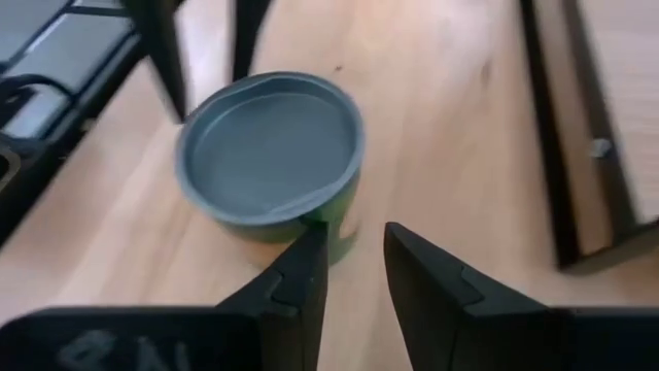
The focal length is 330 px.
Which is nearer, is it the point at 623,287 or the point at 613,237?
the point at 613,237

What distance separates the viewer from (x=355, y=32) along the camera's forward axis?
23.2 cm

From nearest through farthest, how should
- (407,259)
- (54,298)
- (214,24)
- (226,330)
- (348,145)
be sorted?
1. (226,330)
2. (407,259)
3. (348,145)
4. (54,298)
5. (214,24)

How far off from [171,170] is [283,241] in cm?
10.7

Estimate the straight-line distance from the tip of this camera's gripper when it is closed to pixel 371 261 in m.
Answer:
0.041

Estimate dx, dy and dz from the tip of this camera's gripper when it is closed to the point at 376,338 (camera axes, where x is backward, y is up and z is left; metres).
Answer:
(-0.021, -0.041, -0.008)

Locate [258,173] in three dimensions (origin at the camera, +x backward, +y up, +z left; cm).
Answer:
(-11.2, 0.4, 2.3)

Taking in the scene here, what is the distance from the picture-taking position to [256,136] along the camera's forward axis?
0.120 metres

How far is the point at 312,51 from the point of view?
8.87 inches

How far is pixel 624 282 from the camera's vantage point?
0.133m

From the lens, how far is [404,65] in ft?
0.689

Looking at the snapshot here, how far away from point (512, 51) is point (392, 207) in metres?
0.135

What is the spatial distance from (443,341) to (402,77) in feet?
0.548

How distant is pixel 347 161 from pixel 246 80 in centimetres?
5.2

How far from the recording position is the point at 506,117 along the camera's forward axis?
0.593 feet

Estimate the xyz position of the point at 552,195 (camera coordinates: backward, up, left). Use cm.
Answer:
(-15.5, -0.5, -10.4)

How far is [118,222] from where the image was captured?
0.168 m

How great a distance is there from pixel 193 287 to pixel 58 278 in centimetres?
6.7

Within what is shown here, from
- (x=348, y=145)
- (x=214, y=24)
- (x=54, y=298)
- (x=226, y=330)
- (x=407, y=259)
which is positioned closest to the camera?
(x=226, y=330)

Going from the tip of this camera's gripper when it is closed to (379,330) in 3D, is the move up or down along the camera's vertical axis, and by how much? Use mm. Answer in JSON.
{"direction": "down", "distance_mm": 38}

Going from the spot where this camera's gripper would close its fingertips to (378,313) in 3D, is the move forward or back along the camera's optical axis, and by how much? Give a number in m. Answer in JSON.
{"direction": "forward", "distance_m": 0.026}

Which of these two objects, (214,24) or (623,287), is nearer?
(623,287)

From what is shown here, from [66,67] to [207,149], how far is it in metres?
0.191

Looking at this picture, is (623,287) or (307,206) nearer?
(307,206)

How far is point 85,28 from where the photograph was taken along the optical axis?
0.836ft

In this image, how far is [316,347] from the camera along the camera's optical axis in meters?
0.083

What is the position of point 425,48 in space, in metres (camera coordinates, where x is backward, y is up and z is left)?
(-0.217, 0.088, -0.063)
